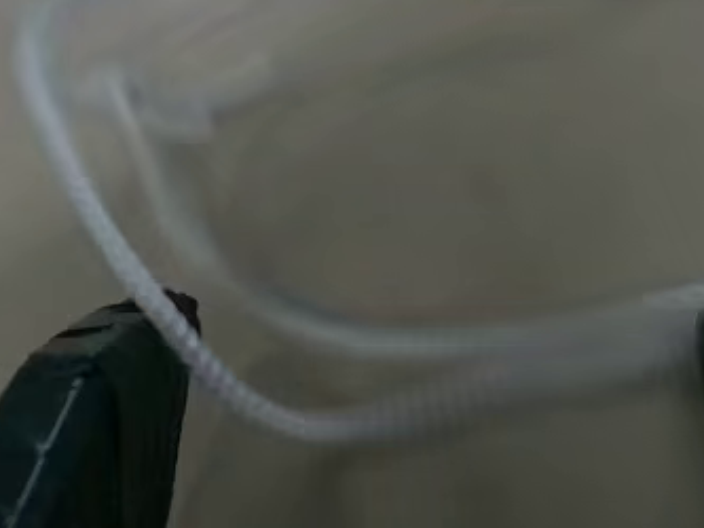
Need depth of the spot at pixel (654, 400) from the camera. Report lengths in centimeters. about 9.6 centimeters
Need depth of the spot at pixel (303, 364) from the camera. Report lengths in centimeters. about 10.6 centimeters
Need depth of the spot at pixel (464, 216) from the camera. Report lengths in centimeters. about 11.9 centimeters
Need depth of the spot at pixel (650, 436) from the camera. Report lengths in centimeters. about 9.4 centimeters
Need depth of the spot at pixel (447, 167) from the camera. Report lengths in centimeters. about 12.7 centimeters
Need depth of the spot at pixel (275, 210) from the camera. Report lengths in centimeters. about 12.8 centimeters
